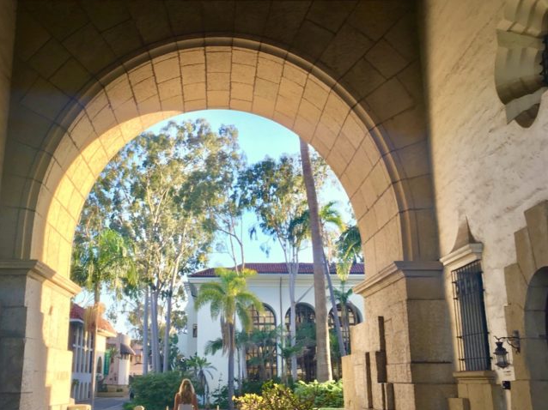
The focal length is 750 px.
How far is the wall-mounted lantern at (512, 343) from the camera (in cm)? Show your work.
Edges: (517, 330), (500, 369)
Physical span ≈ 39.1 cm
Span in pixels = √((517 - 500)² + (369 - 330)²) = 43 px
Distance from the camera = focal length · physical span / span in pixels = 750 · 39.1 / 43 = 682.0 cm
